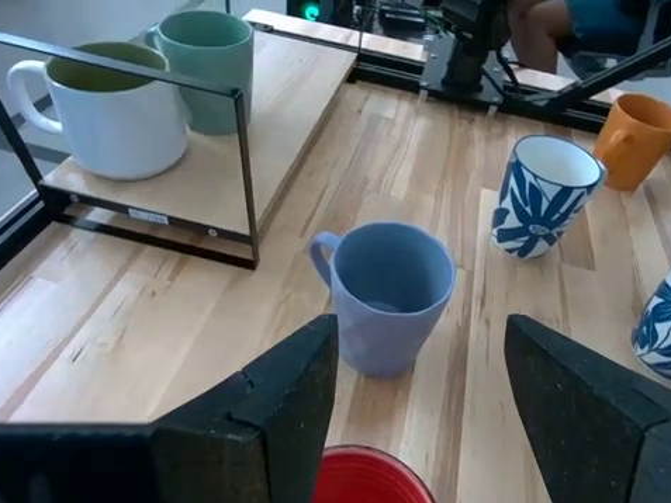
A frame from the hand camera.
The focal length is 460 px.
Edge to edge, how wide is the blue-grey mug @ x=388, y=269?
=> The width across the blue-grey mug @ x=388, y=269 works out to 88 mm.
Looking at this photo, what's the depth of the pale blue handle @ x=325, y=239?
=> The camera's distance to the pale blue handle @ x=325, y=239 comes out to 350 mm.
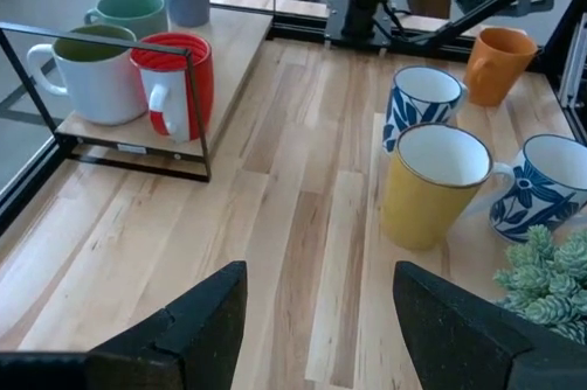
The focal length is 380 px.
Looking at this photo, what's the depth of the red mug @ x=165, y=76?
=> The camera's distance to the red mug @ x=165, y=76 comes out to 383 mm.
